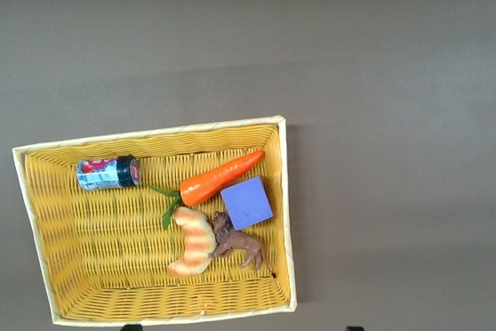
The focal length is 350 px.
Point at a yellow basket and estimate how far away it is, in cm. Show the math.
Pixel: (154, 292)
Endpoints: (35, 242), (289, 213)
Span in pixels = sqrt((289 - 35)^2 + (242 - 213)^2) = 256 px
Real span: about 38.5 cm
Distance = focal length * real span / span in pixels = 350 * 38.5 / 256 = 52.6 cm
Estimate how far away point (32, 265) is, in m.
0.587
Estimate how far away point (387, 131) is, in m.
0.540
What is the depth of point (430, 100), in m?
0.531
